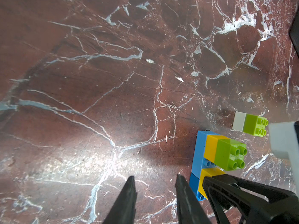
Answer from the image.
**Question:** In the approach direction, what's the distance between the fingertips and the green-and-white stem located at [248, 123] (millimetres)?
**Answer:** 138 mm

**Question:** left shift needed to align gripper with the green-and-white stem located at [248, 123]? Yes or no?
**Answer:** no

